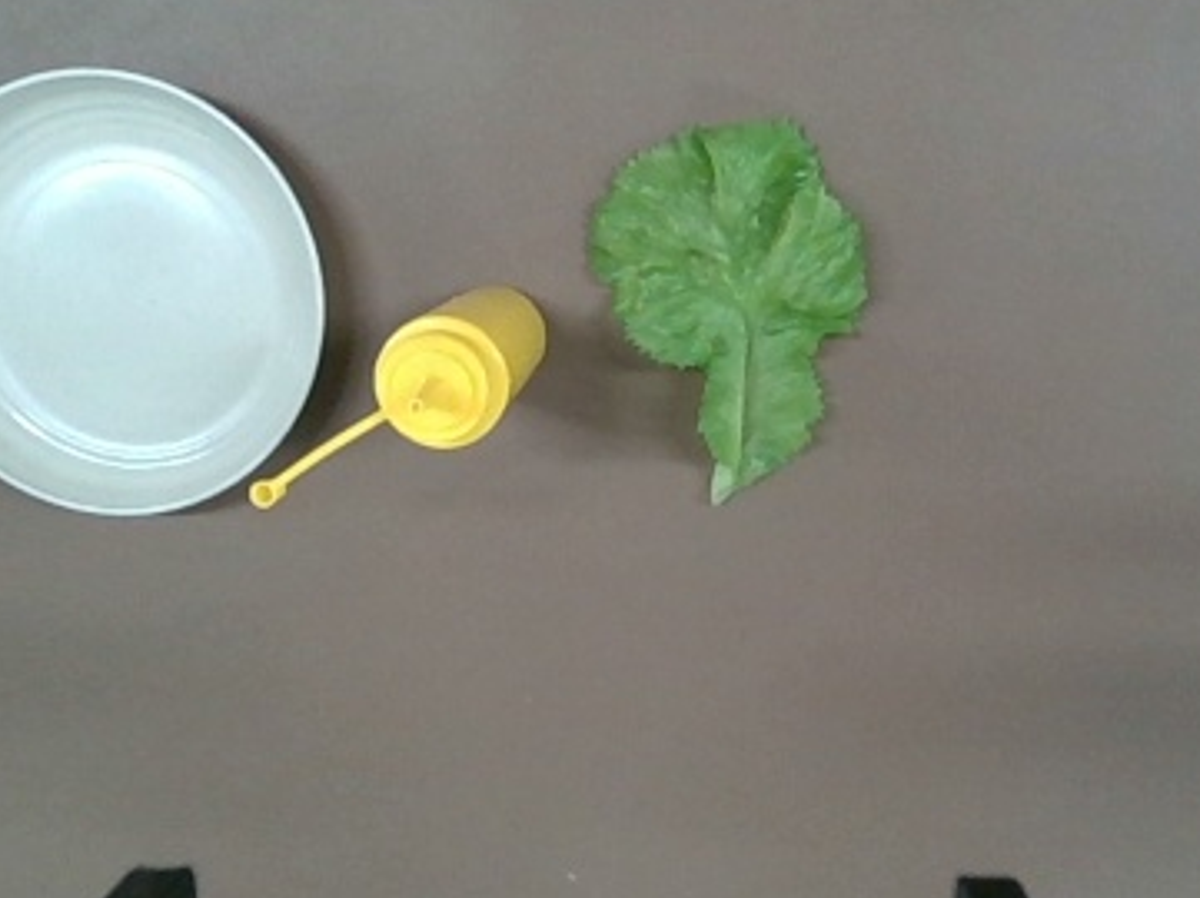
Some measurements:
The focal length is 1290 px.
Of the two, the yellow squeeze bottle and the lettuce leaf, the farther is the lettuce leaf.
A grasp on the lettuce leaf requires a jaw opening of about 11 cm.
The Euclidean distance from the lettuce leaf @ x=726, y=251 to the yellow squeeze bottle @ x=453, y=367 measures 17 cm.
